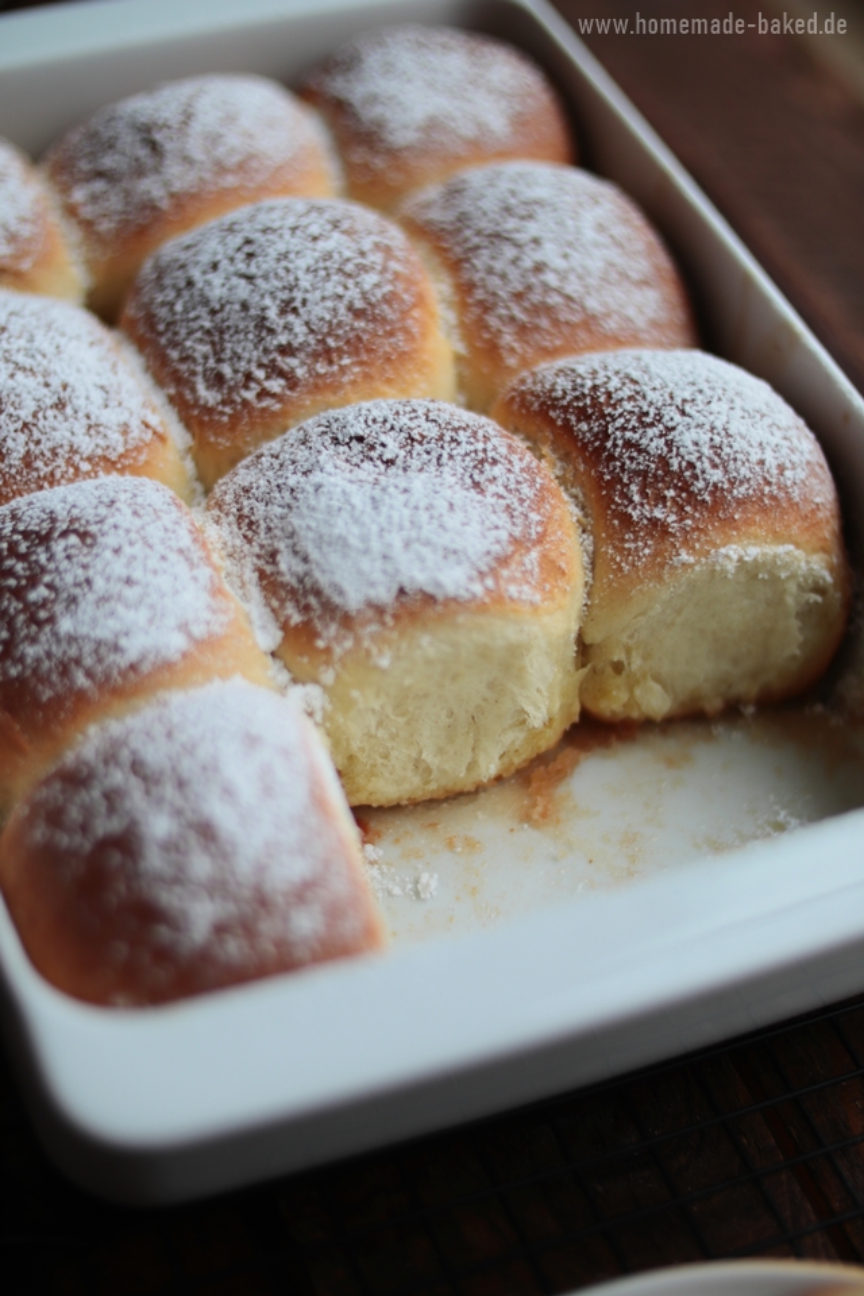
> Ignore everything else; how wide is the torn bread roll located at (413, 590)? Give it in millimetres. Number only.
64
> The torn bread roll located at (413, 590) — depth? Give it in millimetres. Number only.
341
